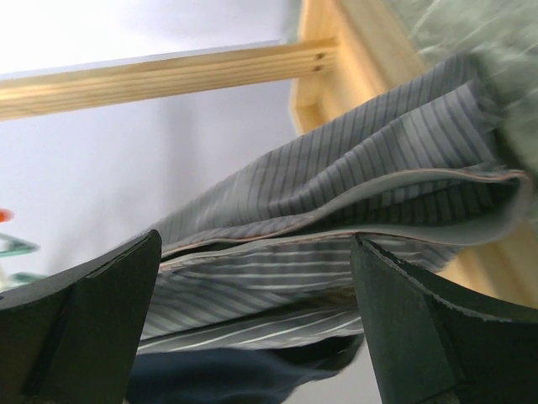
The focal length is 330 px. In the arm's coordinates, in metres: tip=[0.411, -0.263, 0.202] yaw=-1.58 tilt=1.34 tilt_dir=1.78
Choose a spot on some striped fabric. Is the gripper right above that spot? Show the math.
Striped fabric: pixel (336, 194)
Spot straight below the gripper: (518, 187)
Error right in the image ≈ -0.026 m
Error up in the image ≈ -0.018 m
Image right, in the arm's axes = (cos(yaw), sin(yaw)) = (cos(-1.58), sin(-1.58)) = (-0.009, -1.000)
Image up, in the arm's axes = (-sin(yaw), cos(yaw)) = (1.000, -0.009)
Move = error right · image right + error up · image up = -0.026 · (-0.009, -1.000) + (-0.018) · (1.000, -0.009) = (-0.018, 0.026) m
Goal = tip + move = (0.411, -0.263) + (-0.018, 0.026) = (0.393, -0.237) m
Distance to move = √((-0.018)² + 0.026²) = 0.032 m
Lined up (within 0.02 m)? 0.032 ≥ 0.02, so no
